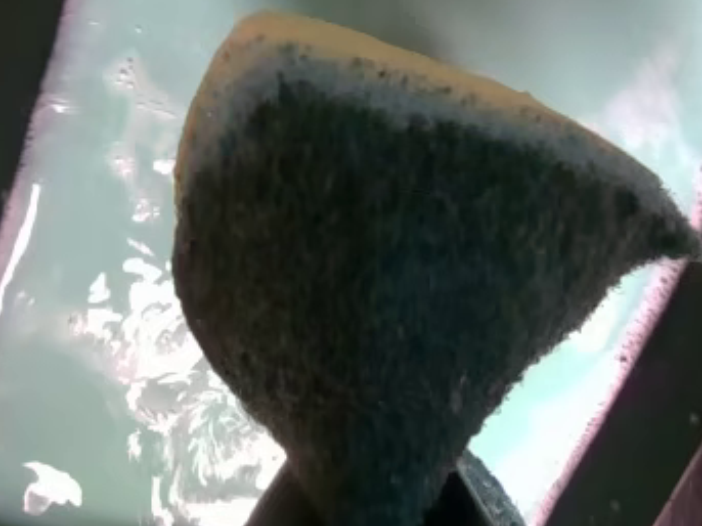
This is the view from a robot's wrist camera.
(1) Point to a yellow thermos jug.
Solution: I can't spot any yellow thermos jug.
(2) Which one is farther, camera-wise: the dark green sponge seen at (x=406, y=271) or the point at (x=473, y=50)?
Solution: the point at (x=473, y=50)
